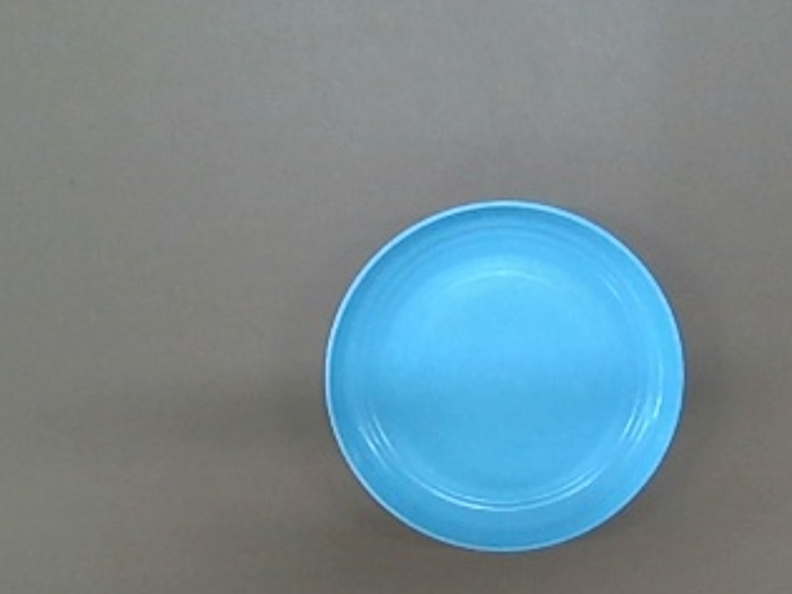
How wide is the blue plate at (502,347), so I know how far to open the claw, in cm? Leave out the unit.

19.6

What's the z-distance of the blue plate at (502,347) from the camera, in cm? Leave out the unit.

55.1

